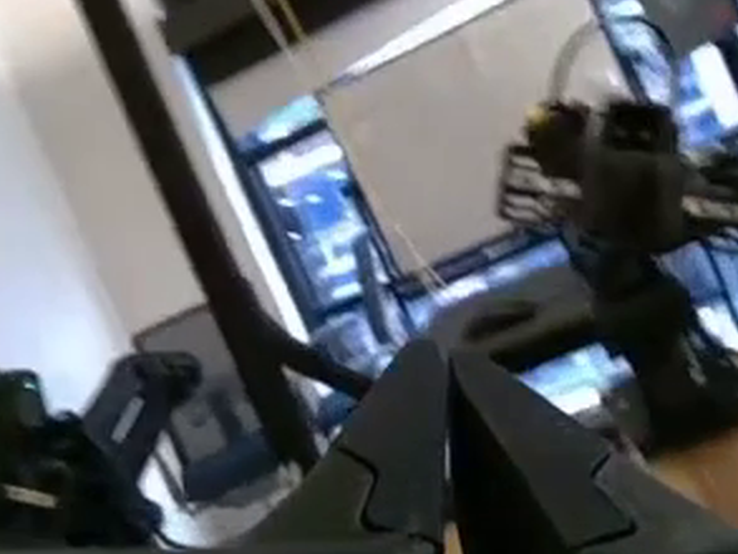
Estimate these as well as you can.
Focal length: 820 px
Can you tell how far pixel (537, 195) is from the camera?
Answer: Roughly 59.3 cm
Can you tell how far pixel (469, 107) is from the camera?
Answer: Roughly 339.7 cm
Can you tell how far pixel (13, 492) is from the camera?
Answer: Roughly 77.6 cm
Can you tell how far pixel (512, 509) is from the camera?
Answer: Roughly 7.2 cm
